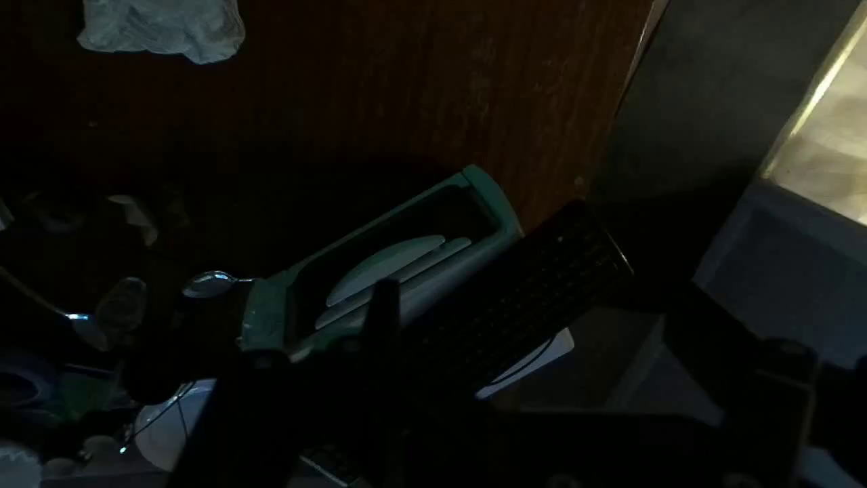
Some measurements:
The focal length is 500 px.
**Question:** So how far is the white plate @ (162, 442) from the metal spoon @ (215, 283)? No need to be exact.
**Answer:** Roughly 31cm in a straight line.

